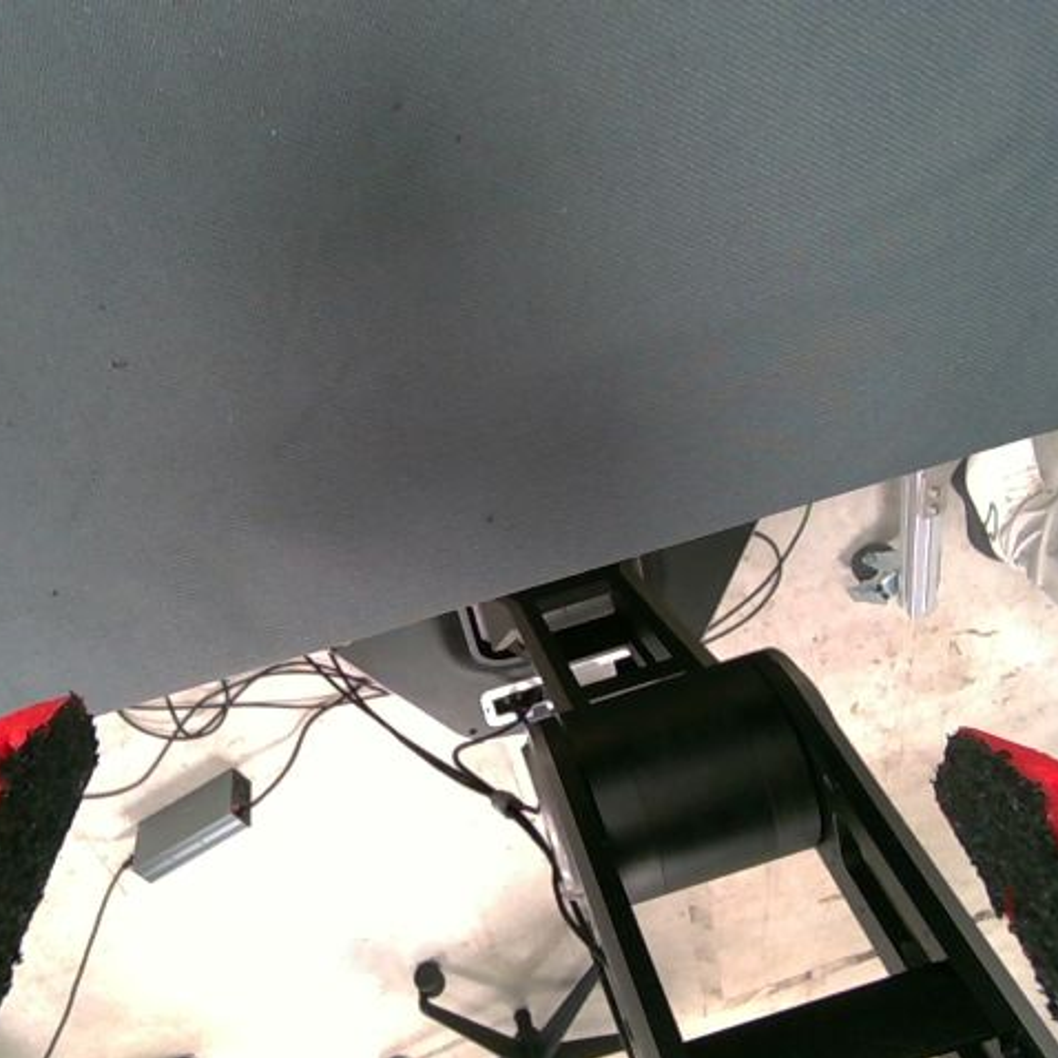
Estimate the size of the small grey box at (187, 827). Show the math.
True size ≈ 23.0 cm
Edges: (133, 860), (250, 791)
Size in the image = √((250 − 133)² + (860 − 791)²) = 136 px
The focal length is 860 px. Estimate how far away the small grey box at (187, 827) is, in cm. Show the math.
Distance from the camera = focal length × true size / size in the image = 860 × 23.0 / 136 = 145.4 cm
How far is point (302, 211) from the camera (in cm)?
17.2
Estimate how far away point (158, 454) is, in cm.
19.3
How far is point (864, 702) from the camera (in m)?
1.552
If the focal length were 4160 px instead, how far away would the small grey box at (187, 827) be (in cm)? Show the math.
Distance from the camera = focal length × true size / size in the image = 4160 × 23.0 / 136 = 703.5 cm
